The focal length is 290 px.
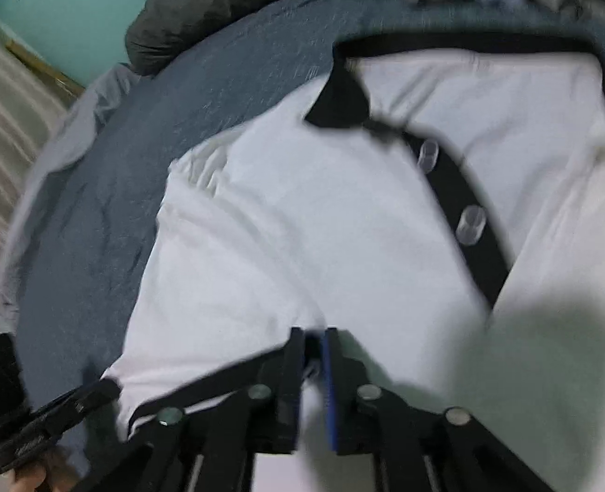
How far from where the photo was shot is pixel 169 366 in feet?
0.486

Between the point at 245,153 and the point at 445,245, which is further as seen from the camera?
the point at 245,153

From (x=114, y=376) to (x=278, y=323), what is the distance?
0.520 feet

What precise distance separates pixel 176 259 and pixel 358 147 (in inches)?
5.48

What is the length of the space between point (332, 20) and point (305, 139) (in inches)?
11.04

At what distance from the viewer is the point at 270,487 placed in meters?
0.096

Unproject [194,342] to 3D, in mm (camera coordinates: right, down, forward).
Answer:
(-62, 54, 147)

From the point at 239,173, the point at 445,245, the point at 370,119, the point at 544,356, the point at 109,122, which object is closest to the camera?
the point at 544,356

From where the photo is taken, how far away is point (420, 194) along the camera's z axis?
0.419ft

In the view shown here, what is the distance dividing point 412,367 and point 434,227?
0.200ft

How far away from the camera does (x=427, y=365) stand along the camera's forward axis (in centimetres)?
9.5

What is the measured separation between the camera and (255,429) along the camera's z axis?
65mm

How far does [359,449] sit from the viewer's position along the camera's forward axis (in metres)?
0.060

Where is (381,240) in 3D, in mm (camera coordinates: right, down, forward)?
(36, -3, 127)

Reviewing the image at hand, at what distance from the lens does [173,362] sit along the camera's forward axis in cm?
14.8

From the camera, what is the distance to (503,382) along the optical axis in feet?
0.255
